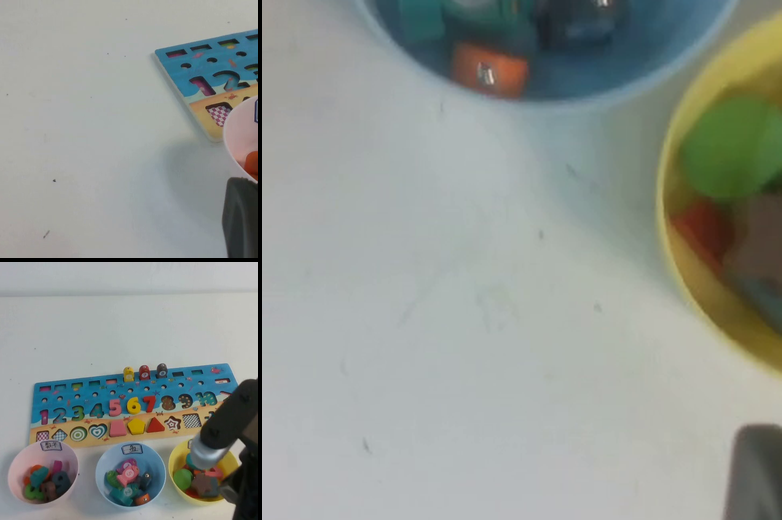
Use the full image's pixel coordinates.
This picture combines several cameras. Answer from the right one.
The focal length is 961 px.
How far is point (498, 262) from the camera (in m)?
0.33
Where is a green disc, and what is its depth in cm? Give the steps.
Location: (743, 147)
Endpoints: (718, 101), (755, 193)
Size in pixels = sqrt((755 - 718)**2 + (193 - 101)**2) = 99 px
Real size ~ 3.1 cm
Depth = focal length * real size / size in pixels = 961 * 3.1 / 99 = 30.1 cm
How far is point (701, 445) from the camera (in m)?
0.32
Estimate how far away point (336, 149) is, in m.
0.33
